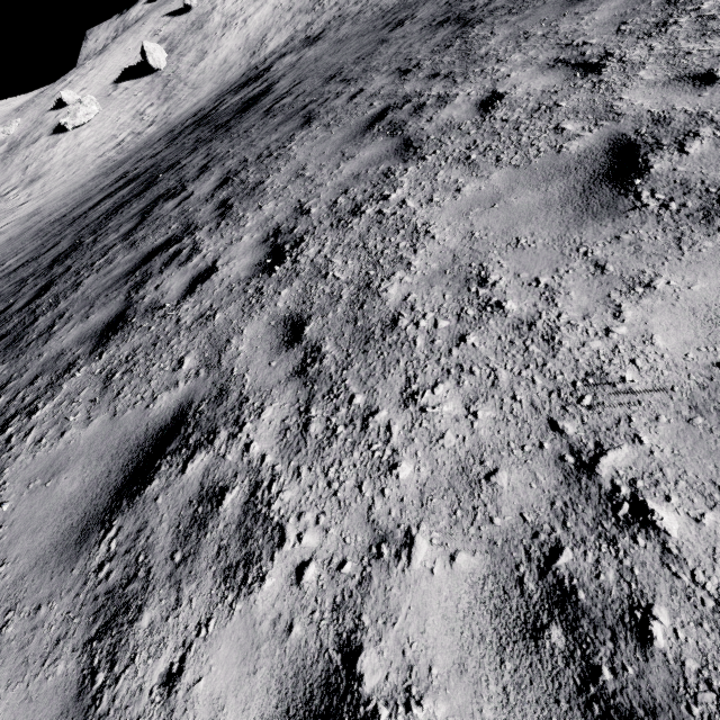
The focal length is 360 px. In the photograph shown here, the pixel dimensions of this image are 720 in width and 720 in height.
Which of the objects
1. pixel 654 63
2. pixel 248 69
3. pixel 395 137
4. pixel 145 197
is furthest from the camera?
pixel 248 69

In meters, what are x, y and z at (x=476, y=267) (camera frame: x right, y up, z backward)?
(0.83, 0.67, -2.58)

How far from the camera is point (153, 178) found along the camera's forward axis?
11148mm

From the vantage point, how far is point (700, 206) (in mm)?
2248

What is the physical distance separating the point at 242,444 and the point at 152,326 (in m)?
2.30

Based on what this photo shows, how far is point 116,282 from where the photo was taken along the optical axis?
524cm

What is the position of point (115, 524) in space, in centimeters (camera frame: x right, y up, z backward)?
(-152, -102, -223)

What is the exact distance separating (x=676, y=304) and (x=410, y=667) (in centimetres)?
215

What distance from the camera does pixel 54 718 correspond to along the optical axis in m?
1.65

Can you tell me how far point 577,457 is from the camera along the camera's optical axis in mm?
1613

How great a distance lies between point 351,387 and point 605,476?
4.50ft

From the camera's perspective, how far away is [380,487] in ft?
5.99

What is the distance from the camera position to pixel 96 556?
2.13 m

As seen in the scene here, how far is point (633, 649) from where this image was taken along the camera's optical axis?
1203 mm

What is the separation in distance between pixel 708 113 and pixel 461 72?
393cm

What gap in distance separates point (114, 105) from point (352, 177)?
4211 cm

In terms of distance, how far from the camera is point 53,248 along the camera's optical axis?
994 cm

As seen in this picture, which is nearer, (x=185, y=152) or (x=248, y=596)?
(x=248, y=596)

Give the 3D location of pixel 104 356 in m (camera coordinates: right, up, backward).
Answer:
(-2.69, 0.04, -3.79)

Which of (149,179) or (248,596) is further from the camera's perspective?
(149,179)

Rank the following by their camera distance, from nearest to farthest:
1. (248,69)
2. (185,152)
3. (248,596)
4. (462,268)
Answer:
(248,596), (462,268), (185,152), (248,69)

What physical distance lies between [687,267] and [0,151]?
175 feet

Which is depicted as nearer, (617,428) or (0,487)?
(617,428)
